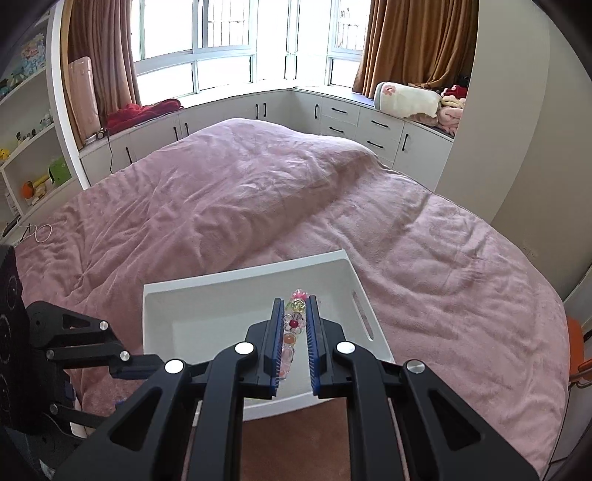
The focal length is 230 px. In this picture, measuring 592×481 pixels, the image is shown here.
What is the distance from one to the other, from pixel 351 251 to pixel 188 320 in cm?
32.6

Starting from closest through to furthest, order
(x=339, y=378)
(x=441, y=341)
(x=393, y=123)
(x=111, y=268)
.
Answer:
(x=339, y=378) < (x=441, y=341) < (x=111, y=268) < (x=393, y=123)

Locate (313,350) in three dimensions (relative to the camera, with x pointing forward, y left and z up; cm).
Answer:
(8.3, -0.7, -4.1)

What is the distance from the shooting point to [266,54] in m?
1.847

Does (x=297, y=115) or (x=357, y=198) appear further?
(x=297, y=115)

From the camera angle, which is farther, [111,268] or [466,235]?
[466,235]

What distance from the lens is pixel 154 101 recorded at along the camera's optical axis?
139.4 cm

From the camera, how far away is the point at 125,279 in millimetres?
346

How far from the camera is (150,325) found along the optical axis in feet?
0.784

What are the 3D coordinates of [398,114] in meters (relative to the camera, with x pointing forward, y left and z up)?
(1.209, -0.677, 0.871)

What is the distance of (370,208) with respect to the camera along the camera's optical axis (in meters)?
0.535

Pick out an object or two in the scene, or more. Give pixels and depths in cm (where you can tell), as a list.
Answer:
- pink blanket [229, 192]: 51.4 cm
- colourful beaded bracelet [292, 326]

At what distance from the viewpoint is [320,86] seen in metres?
1.874

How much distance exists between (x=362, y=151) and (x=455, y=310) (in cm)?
55.2

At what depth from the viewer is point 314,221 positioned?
496mm

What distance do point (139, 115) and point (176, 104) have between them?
0.866 ft

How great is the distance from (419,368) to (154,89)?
226.6cm

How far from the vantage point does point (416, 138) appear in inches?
48.85
